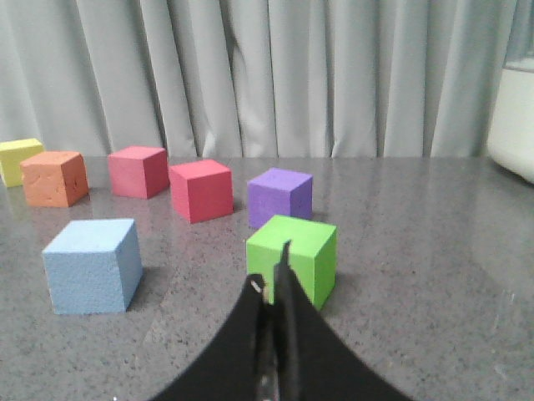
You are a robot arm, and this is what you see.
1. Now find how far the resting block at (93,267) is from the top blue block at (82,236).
Best guess: 3.8 cm.
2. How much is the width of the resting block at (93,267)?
About 8.2 cm, judging by the image.
